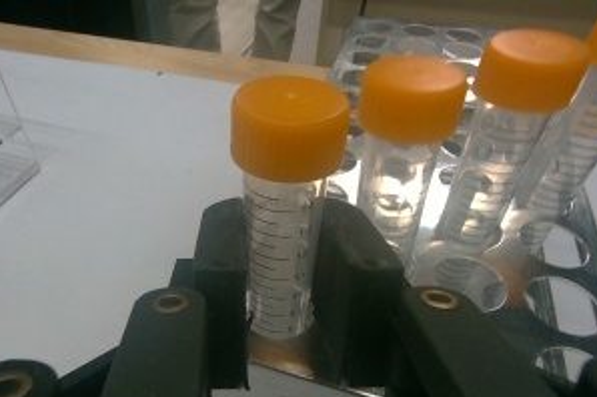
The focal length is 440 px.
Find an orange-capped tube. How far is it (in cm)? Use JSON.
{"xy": [291, 113], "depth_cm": 6.5}
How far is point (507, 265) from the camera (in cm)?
12.3
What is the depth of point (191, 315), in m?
0.07
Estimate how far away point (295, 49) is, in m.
1.46
